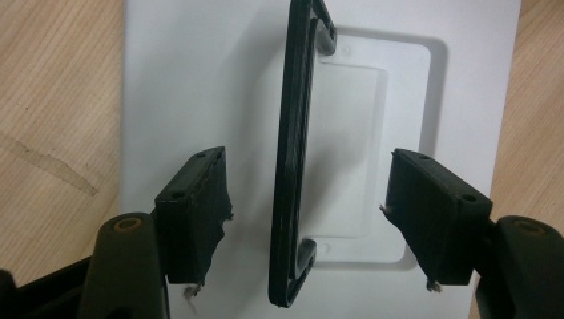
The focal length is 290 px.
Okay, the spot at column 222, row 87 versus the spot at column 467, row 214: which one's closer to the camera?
The spot at column 467, row 214 is closer.
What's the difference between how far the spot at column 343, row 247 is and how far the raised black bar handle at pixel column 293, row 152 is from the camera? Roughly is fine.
The spot at column 343, row 247 is farther by 6 cm.
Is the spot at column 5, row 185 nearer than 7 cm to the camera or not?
no
